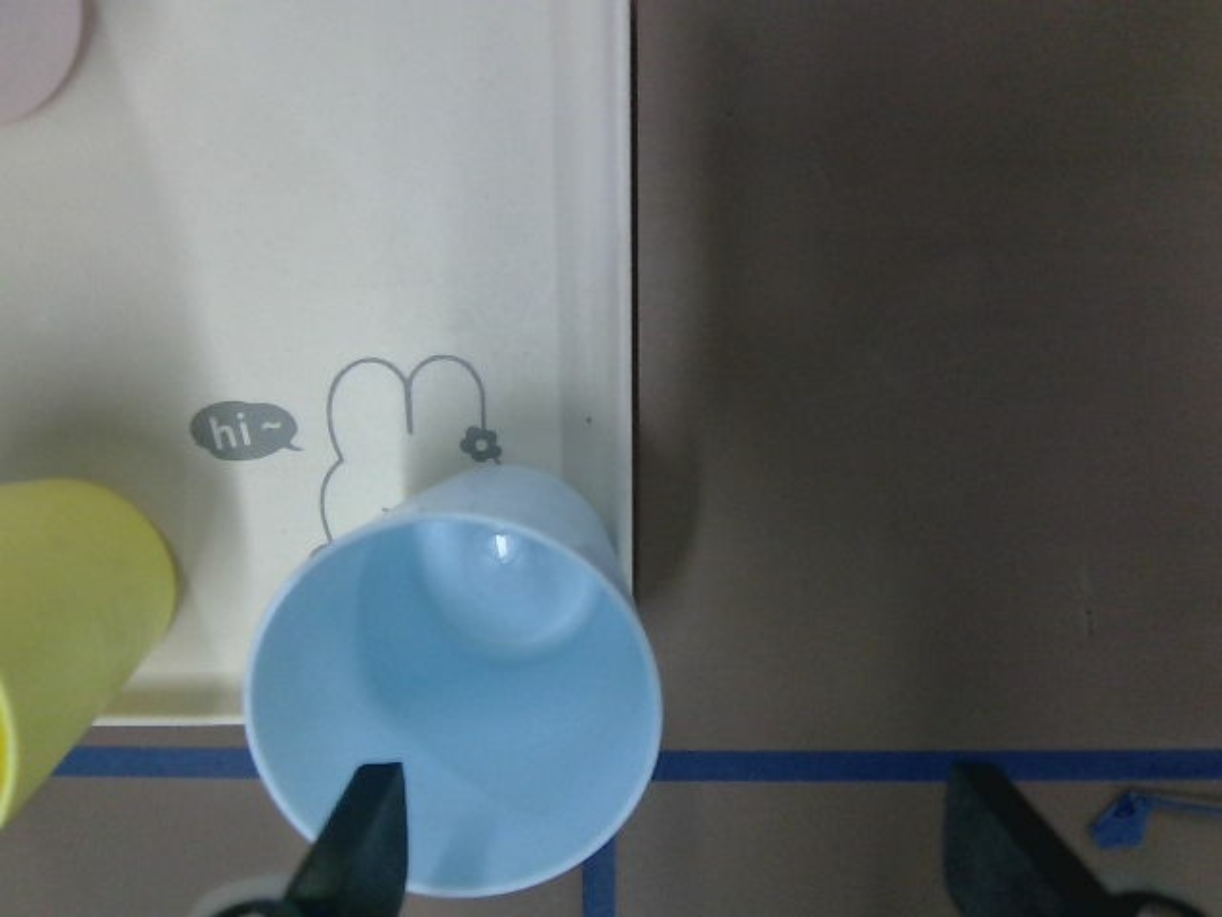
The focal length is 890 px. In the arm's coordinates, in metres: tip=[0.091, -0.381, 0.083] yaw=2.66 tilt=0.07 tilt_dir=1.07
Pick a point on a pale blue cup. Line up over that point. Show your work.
Pale blue cup: pixel (461, 640)
Going straight down, the gripper lands at: (662, 605)
Offset right in the picture ~ -0.056 m
Offset up in the picture ~ -0.005 m
Picture right, in the arm's axes = (cos(yaw), sin(yaw)) = (cos(2.66), sin(2.66)) = (-0.886, 0.463)
Picture up, in the arm's axes = (-sin(yaw), cos(yaw)) = (-0.463, -0.886)
Move = offset right * picture right + offset up * picture up = -0.056 * (-0.886, 0.463) + (-0.005) * (-0.463, -0.886) = (0.052, -0.021) m
Goal = tip + move = (0.091, -0.381) + (0.052, -0.021) = (0.143, -0.402) m
Distance to move = sqrt(0.052**2 + (-0.021)**2) = 0.056 m
Lined up before the move (within 0.02 m)? 0.056 >= 0.02, so no
